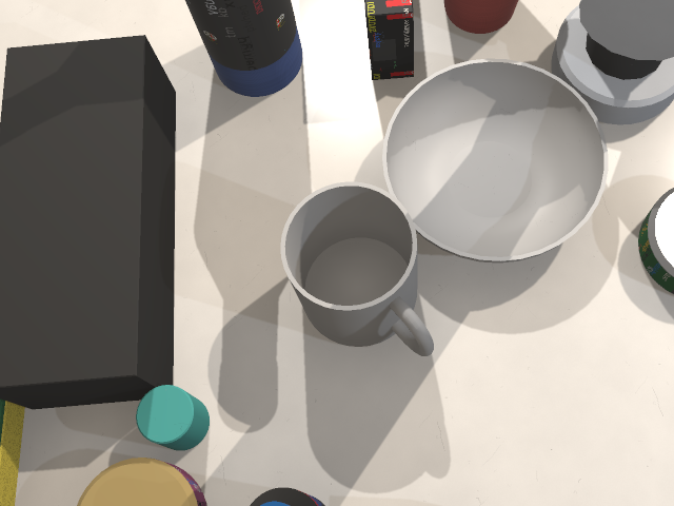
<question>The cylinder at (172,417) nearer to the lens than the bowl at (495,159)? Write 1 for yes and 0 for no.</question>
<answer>1</answer>
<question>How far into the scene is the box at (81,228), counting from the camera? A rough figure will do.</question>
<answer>557 millimetres</answer>
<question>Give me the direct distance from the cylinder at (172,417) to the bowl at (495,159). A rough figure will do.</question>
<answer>313 millimetres</answer>
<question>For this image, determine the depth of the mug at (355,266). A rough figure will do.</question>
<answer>612 millimetres</answer>
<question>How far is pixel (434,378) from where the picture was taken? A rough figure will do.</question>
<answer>581 millimetres</answer>
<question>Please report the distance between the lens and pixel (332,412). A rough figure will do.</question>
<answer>580 millimetres</answer>
